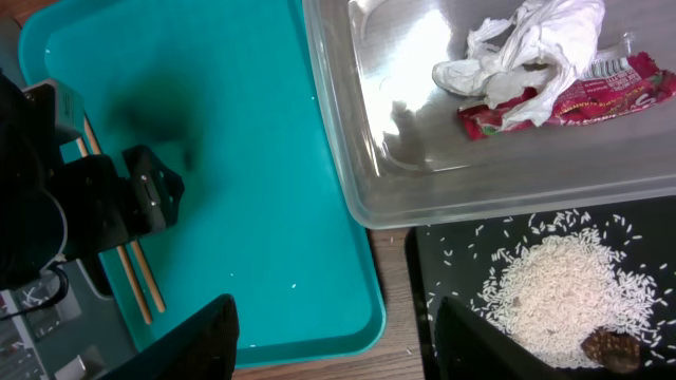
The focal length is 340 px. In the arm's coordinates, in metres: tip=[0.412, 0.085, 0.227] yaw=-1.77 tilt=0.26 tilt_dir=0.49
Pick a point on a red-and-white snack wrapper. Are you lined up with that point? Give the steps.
Red-and-white snack wrapper: at (627, 86)
Spot straight below the gripper: (378, 172)
Offset right in the image: about 0.171 m
Offset up in the image: about 0.072 m
Image right, in the arm's axes = (cos(yaw), sin(yaw)) = (cos(-1.77), sin(-1.77)) = (-0.198, -0.980)
Image up, in the arm's axes = (-sin(yaw), cos(yaw)) = (0.980, -0.198)
Move = offset right * image right + offset up * image up = 0.171 * (-0.198, -0.980) + 0.072 * (0.980, -0.198) = (0.037, -0.182) m
Goal = tip + move = (0.412, 0.085) + (0.037, -0.182) = (0.449, -0.097) m
Length of the move = sqrt(0.037^2 + (-0.182)^2) = 0.186 m
Lined up (within 0.02 m)? 0.186 >= 0.02, so no
